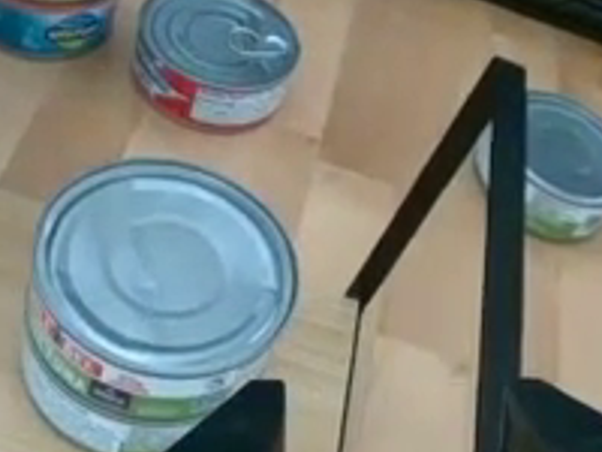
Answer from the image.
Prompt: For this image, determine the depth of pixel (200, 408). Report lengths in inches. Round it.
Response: 12

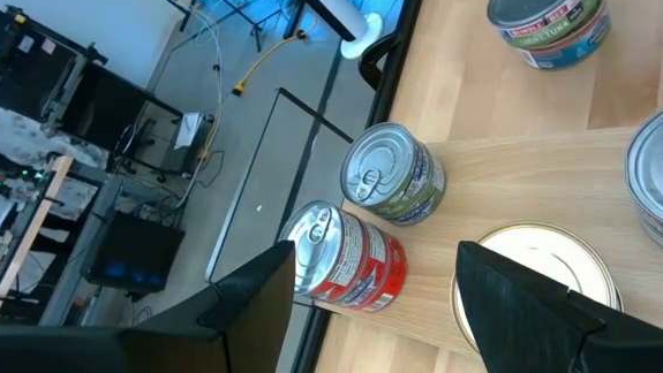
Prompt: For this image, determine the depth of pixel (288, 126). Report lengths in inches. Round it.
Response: 91

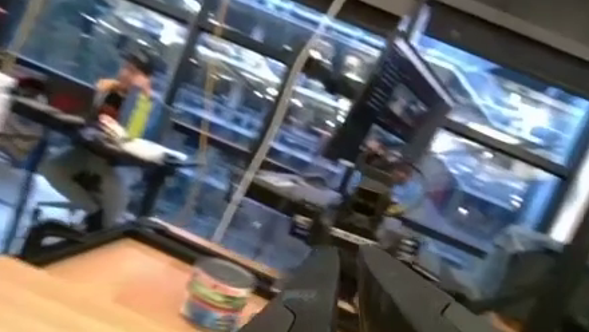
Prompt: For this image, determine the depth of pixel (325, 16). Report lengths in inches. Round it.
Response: 117

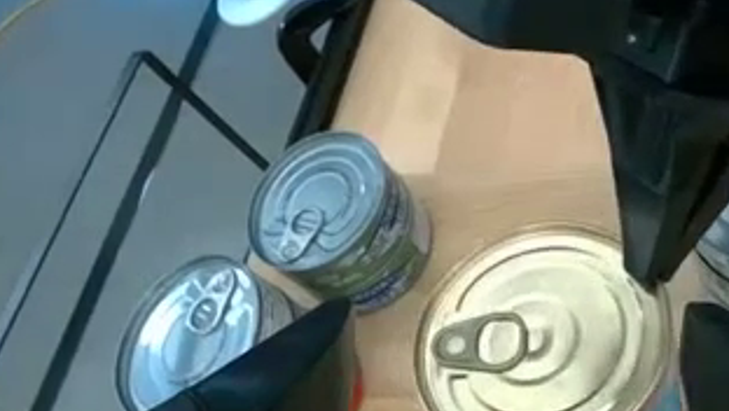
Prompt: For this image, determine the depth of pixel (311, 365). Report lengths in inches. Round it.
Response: 3

